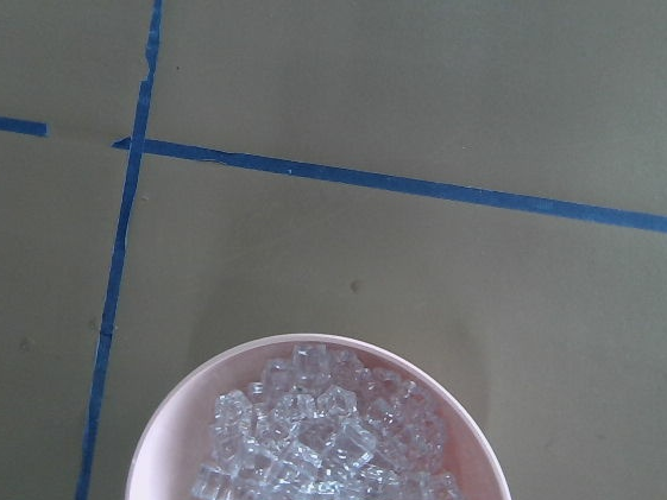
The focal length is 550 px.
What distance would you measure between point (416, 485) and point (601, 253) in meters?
0.18

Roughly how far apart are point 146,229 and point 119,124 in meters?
0.08

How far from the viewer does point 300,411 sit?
336 mm

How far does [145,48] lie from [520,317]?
1.048ft

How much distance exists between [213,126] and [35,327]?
0.656 feet

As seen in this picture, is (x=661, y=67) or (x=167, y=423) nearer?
(x=167, y=423)

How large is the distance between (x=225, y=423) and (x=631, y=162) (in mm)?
304

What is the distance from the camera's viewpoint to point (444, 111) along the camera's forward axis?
36.3 cm

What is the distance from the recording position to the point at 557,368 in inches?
14.00

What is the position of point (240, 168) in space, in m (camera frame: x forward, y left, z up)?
(0.383, 0.065, 0.057)

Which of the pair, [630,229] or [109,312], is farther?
[109,312]

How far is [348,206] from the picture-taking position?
1.223 feet

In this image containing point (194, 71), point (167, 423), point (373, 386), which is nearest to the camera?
point (167, 423)

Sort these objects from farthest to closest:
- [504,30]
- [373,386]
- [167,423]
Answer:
[504,30]
[373,386]
[167,423]

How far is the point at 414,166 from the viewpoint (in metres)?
0.37

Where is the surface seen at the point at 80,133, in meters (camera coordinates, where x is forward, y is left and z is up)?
(0.399, 0.185, 0.085)

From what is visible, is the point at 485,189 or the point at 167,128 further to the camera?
the point at 167,128

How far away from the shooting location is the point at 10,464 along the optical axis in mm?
411

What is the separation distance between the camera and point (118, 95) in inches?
15.53

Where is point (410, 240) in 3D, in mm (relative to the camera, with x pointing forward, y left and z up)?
(367, -52, 6)

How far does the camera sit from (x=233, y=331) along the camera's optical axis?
385mm

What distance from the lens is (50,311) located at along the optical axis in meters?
0.40

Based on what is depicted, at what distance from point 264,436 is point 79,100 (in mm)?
273
